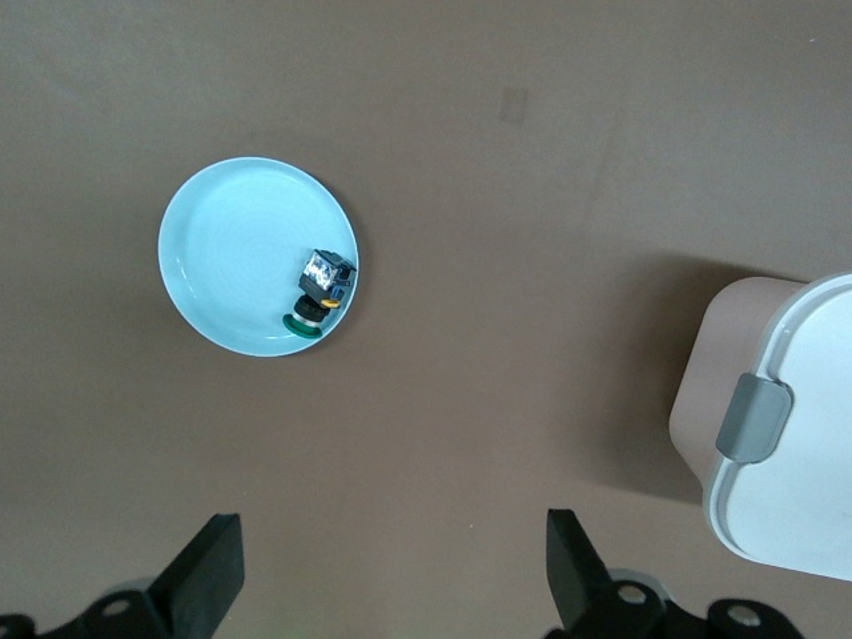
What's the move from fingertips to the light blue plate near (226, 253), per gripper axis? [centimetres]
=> left by 18.4, then up by 10.2, then forward by 33.5
